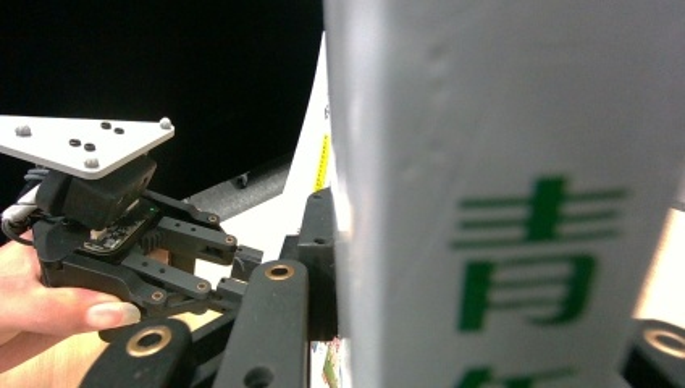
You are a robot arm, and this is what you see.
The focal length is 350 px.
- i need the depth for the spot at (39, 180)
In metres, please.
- 0.18 metres, roughly.
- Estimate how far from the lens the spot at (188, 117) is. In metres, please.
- Looks like 1.23 metres.
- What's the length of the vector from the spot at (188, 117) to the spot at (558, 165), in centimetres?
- Around 134 centimetres.
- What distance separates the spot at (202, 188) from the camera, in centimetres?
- Approximately 141 centimetres.
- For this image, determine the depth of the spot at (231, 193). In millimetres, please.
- I'd say 1652 millimetres.
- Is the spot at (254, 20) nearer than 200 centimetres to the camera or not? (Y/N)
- Y.
